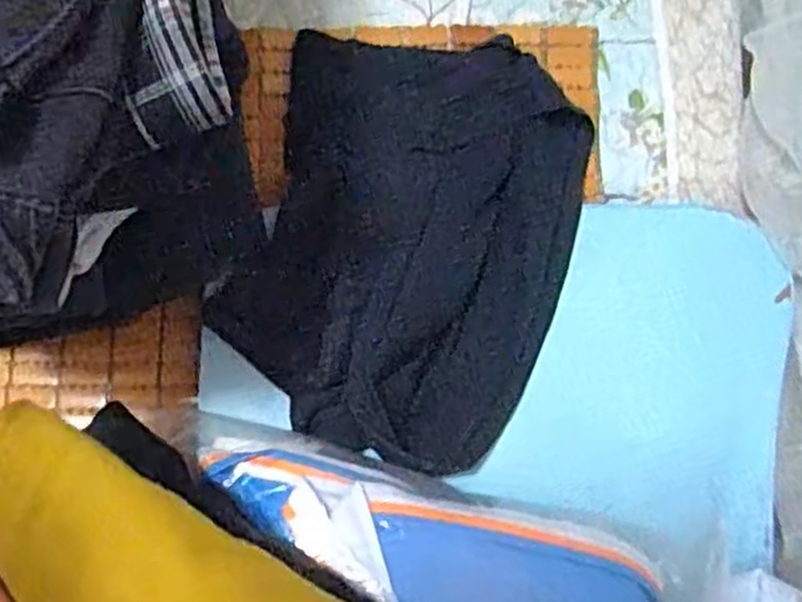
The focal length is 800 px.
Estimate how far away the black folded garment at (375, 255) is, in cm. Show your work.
Edge pixels: (496, 36), (355, 452)
Physical size ≈ 29.5 cm
Size in pixels = √((496 - 355)² + (452 - 36)²) = 439 px
Distance from the camera = focal length · physical size / size in pixels = 800 · 29.5 / 439 = 53.8 cm
